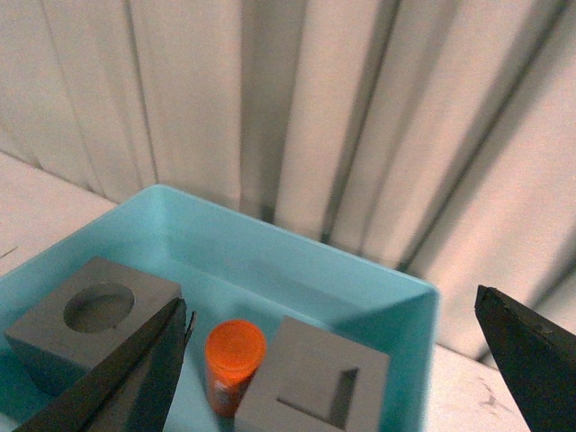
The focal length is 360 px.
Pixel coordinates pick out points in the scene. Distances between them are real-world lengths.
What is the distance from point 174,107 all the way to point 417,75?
234 millimetres

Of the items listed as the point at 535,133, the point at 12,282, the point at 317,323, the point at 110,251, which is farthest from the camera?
the point at 317,323

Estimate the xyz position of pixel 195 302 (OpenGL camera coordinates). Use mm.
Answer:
(-104, -93, -403)

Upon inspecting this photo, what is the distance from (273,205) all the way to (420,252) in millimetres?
161

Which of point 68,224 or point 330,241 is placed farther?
point 68,224

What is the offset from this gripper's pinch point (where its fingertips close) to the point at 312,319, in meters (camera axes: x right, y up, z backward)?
(0.019, -0.087, -0.295)

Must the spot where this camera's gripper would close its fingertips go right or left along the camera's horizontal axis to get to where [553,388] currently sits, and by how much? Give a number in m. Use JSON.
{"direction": "right", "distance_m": 0.048}

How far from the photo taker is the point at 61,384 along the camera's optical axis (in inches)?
10.68

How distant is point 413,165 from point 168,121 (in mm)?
250

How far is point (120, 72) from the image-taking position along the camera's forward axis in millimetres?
380

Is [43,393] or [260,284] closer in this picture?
[43,393]

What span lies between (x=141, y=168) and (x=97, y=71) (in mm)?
119

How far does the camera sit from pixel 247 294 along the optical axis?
41.8cm

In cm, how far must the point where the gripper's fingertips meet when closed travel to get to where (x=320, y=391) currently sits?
18.1

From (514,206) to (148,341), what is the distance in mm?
291

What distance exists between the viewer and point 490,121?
0.262 meters

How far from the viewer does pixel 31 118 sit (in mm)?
490

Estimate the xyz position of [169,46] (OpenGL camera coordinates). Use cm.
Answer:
(-10.7, 15.6, -32.0)

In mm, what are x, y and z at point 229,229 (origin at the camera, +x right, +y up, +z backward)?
(-63, -9, -386)

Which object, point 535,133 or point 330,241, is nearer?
point 535,133

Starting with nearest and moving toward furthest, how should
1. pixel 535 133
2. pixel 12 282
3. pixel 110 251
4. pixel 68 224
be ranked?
pixel 535 133 → pixel 12 282 → pixel 110 251 → pixel 68 224

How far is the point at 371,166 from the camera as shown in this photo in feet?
1.010

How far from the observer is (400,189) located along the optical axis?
303 millimetres

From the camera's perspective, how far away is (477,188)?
0.910ft

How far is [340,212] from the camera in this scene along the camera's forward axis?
355mm

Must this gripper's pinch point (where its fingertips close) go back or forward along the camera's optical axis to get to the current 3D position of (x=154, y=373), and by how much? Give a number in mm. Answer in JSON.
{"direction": "back", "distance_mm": 21}

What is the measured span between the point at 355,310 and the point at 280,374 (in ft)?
0.443
